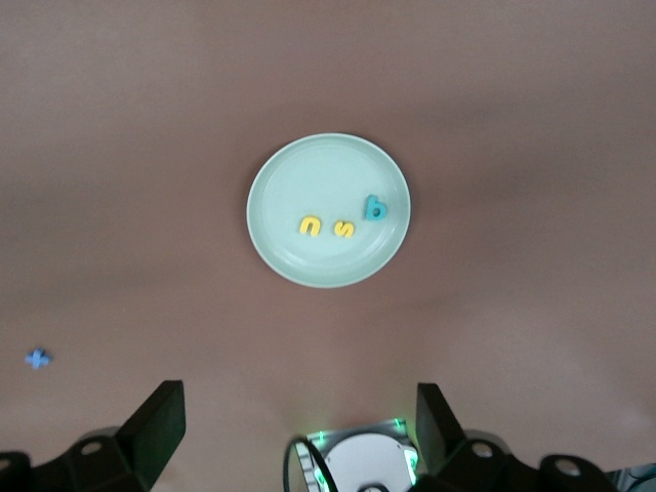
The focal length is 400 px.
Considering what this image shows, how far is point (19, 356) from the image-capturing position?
21.96 inches

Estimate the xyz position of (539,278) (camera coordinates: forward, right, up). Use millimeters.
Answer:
(565, 300, -44)

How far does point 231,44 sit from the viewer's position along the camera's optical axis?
0.412 m

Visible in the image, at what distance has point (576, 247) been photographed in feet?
1.795

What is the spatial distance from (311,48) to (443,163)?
0.203 meters

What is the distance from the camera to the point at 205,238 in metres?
0.505

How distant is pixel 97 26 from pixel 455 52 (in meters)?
0.373

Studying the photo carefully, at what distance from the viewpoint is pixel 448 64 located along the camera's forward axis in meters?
0.436

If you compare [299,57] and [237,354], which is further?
[237,354]

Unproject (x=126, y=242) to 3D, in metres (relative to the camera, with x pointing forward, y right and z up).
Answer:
(0.498, -0.258, 0.007)

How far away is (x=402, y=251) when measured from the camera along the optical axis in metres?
0.534

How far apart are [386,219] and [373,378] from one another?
0.274m

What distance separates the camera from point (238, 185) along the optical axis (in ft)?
1.568

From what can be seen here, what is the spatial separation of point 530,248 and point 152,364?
0.567 meters

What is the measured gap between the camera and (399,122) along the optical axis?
46.0 centimetres

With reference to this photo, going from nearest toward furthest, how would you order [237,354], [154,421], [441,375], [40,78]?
[154,421] → [40,78] → [237,354] → [441,375]

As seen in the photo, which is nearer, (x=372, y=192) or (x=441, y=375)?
(x=372, y=192)

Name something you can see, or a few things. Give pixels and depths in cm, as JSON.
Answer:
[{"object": "green plate", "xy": [308, 169], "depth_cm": 47.2}]
